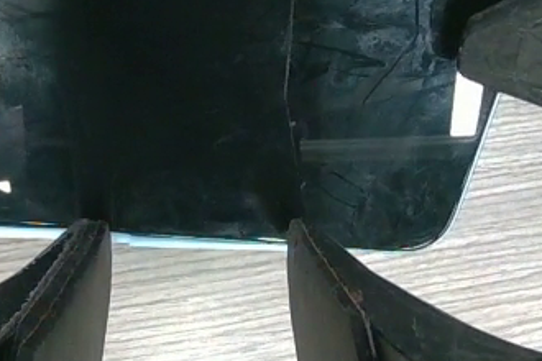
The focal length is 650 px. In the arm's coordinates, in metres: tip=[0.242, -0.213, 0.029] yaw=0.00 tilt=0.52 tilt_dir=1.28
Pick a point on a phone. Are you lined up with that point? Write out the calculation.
Phone: pixel (27, 63)
Where the gripper would land: (191, 212)
Offset right in the picture ≈ -0.036 m
Offset up in the picture ≈ 0.040 m
Picture right, in the arm's axes = (cos(yaw), sin(yaw)) = (cos(0.00), sin(0.00)) = (1.000, 0.000)
Picture up, in the arm's axes = (-sin(yaw), cos(yaw)) = (0.000, 1.000)
Move = offset right × picture right + offset up × picture up = -0.036 × (1.000, 0.000) + 0.040 × (0.000, 1.000) = (-0.036, 0.040) m
New position = tip + move = (0.242, -0.213) + (-0.036, 0.040) = (0.206, -0.173) m
Length of the move = √((-0.036)² + 0.040²) = 0.054 m
Lined up (within 0.02 m)? 0.054 ≥ 0.02, so no
